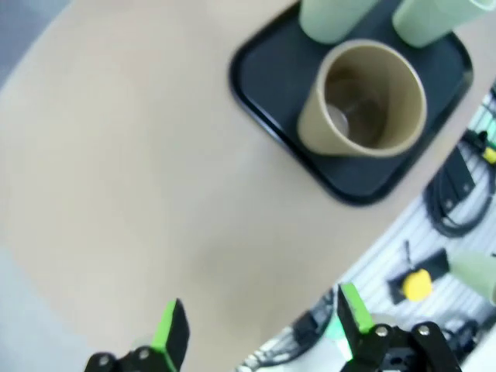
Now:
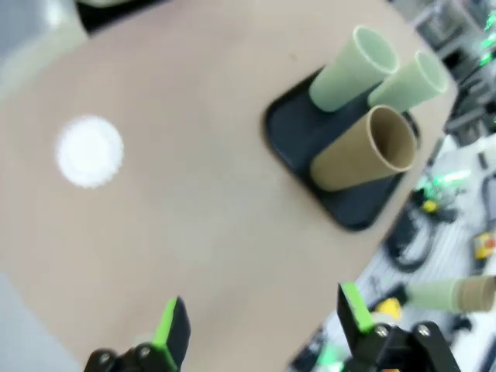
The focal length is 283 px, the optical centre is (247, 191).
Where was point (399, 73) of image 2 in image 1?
out of view
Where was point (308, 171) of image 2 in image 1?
[297, 129]
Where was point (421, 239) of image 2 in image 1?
[477, 197]
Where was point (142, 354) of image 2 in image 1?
on the gripper
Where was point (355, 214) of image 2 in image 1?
[365, 182]
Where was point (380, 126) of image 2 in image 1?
[376, 71]
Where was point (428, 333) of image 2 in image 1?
on the gripper
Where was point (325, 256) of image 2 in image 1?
[318, 238]
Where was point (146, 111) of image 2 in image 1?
[100, 89]
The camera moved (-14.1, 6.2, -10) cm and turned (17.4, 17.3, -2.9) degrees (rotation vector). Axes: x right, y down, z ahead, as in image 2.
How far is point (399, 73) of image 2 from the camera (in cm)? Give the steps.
In image 1: out of view, so can't triangulate
Estimated depth ~ 42.8 cm
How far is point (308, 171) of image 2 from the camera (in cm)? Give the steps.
In image 1: (297, 129)
Lens distortion: small
With the camera's turn undone = (297, 129) rotated by (-17.4, -17.3, 2.9) degrees = (211, 217)
Parallax in x = 211 - 308 = -97 px
Pixels from centre = 211 - 247 = -36 px
Depth = (focal length * move right - pixels from centre * move ahead) / parallax = (283 * (-14.1) - (-36) * (-10)) / (-97) = (-3990.3 - 360) / (-97) = -4350.3 / (-97) = 44.8 cm
